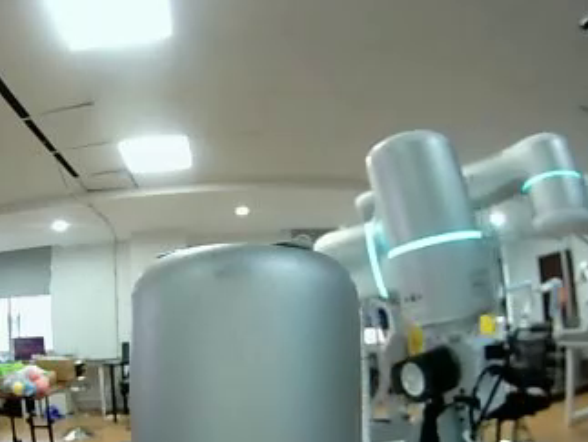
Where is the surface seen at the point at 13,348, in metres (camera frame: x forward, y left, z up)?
(3.849, 3.650, -1.459)

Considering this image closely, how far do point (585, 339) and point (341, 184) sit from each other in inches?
121.96

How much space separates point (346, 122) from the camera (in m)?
3.189

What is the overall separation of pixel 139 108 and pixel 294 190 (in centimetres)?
215.7

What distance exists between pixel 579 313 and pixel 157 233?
6.106 meters

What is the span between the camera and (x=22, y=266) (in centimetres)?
438.3

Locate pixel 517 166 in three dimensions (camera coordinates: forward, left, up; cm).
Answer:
(63.4, -41.5, 12.5)

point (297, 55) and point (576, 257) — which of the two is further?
point (576, 257)

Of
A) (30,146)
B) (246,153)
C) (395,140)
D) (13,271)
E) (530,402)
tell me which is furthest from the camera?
(13,271)

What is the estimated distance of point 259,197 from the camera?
446.7 centimetres

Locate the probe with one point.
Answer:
(248,393)

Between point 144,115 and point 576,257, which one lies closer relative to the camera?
point 144,115

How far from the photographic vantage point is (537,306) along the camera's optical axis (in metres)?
4.467

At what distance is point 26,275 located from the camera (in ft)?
14.308

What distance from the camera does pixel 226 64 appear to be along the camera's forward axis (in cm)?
233.3

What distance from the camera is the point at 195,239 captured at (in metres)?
5.218

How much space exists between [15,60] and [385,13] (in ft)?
6.945

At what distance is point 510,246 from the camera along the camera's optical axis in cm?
483.3
